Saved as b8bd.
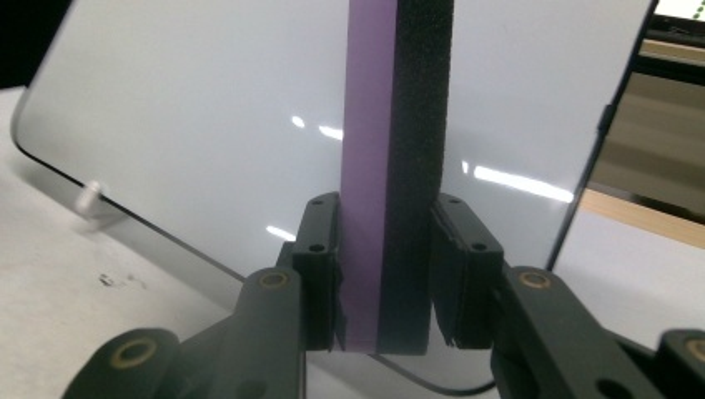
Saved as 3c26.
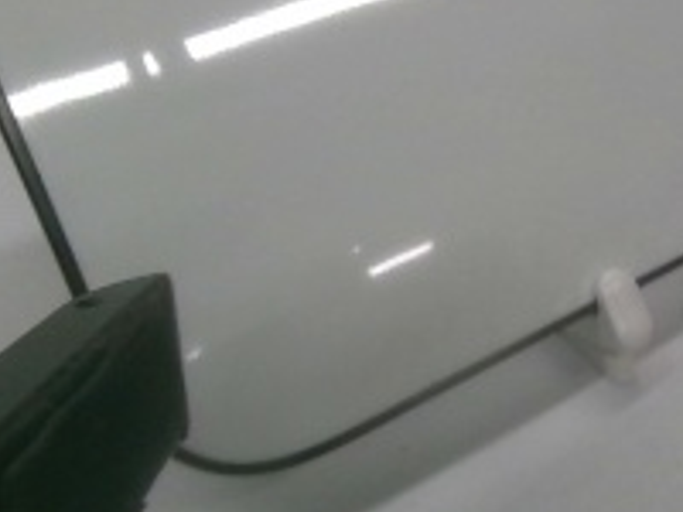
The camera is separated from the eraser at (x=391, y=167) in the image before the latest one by 8 cm.
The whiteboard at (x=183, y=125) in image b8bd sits 23 cm from the camera.
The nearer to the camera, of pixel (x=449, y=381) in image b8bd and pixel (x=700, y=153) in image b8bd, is pixel (x=449, y=381) in image b8bd.
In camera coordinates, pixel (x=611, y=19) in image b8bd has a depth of 17 cm.
